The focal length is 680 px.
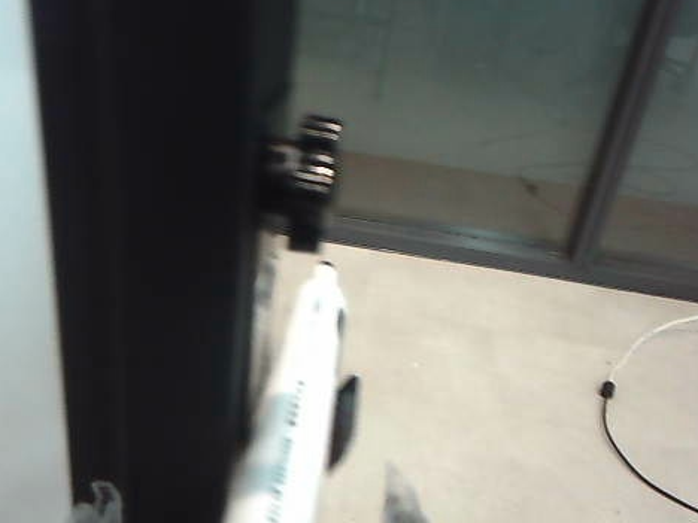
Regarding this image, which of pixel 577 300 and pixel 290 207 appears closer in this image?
pixel 290 207

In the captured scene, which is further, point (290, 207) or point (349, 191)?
point (349, 191)

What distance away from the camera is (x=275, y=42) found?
0.093 metres

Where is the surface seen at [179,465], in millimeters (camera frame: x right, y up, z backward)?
(-30, -36, -120)

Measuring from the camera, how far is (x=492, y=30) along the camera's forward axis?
5.354 feet

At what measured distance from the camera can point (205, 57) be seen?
84 millimetres

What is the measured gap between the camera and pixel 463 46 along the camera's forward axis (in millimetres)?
1652

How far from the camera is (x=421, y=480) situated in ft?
4.098

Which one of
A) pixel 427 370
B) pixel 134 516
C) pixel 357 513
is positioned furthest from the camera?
pixel 427 370

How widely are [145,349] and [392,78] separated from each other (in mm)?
1663

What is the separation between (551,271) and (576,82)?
1.758ft

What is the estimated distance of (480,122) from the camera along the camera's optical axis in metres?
1.753

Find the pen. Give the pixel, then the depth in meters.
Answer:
(285,458), 0.115 meters

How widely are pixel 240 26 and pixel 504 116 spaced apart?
5.721ft

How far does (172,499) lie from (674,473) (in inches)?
57.82

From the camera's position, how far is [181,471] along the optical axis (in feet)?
0.397

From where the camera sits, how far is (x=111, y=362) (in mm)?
114

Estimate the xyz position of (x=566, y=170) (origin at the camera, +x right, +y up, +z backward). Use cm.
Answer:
(57.1, 24.1, -181.9)
